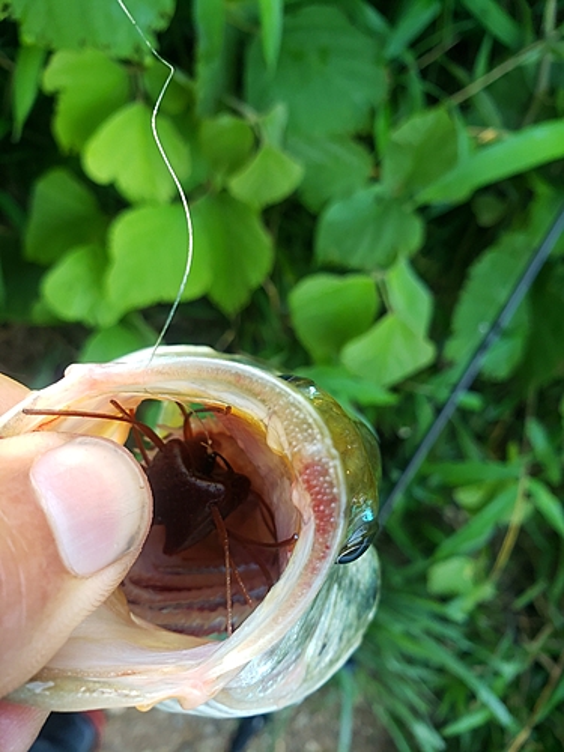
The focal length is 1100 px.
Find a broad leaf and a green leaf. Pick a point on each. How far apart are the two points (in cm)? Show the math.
Broad leaf: at (319, 72), depth ~ 42.2 cm
Green leaf: at (489, 306), depth ~ 48.8 cm
Difference across the image ~ 11.5 cm
Depth difference = 48.8 - 42.2 = 6.6 cm
Total distance = sqrt(difference across the image**2 + depth difference**2) = sqrt(11.5**2 + 6.6**2) = 13.3 cm
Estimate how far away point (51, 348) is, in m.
0.521
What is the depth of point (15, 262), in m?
0.471
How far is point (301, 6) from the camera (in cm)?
42.9
